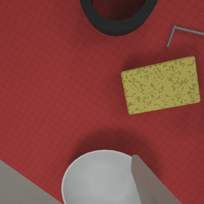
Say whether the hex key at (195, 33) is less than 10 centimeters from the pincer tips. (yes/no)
No.
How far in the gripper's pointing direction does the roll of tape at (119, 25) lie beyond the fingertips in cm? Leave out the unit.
20.5
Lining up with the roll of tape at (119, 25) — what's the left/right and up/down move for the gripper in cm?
6.7 right / 6.5 up
